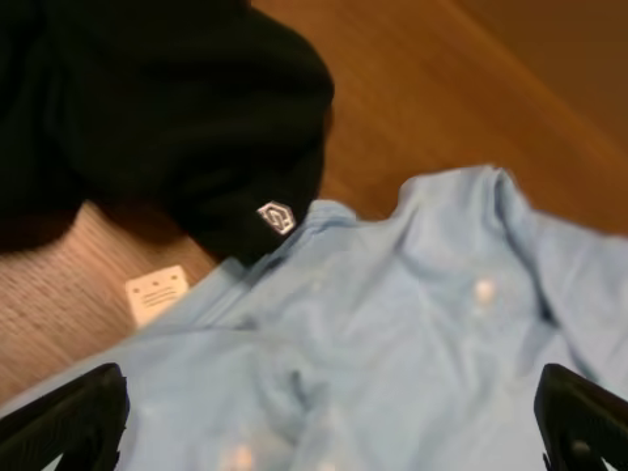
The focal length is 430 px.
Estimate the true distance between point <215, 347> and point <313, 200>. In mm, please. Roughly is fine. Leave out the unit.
96
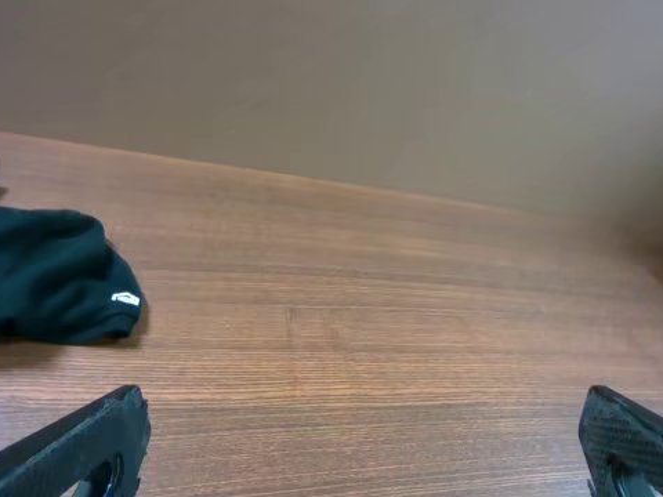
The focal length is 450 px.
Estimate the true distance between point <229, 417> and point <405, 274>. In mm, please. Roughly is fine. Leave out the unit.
245
